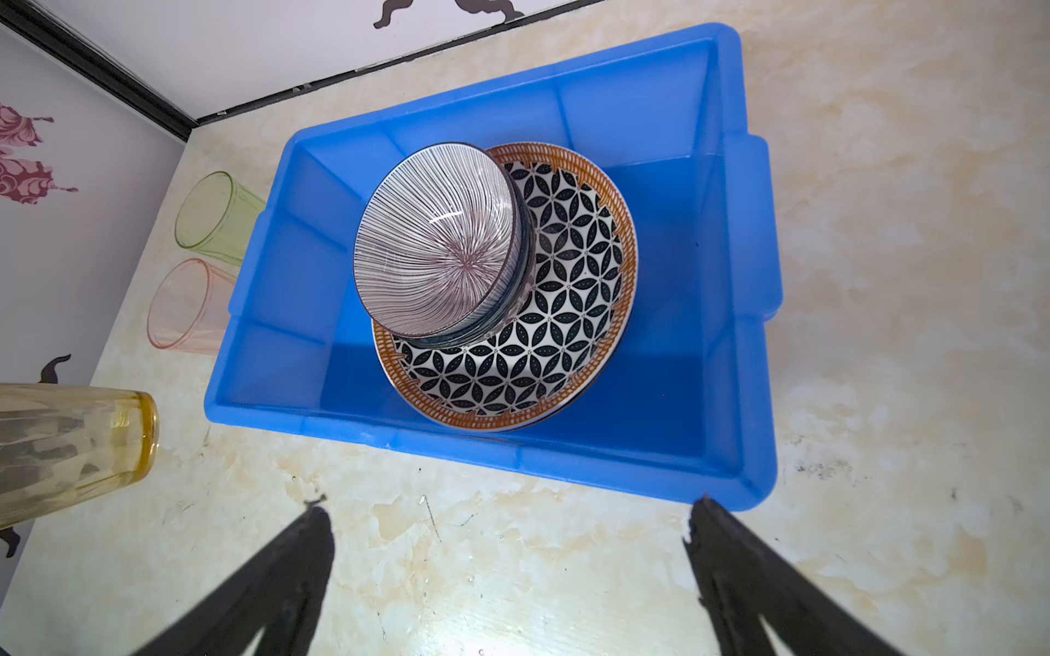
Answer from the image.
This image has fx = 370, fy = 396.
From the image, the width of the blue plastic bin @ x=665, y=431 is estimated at 23.9 cm.
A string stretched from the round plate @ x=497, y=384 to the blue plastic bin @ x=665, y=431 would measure 11.6 cm.
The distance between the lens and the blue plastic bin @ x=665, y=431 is 24.3 cm.
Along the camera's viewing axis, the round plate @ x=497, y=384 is 26.1 cm out.
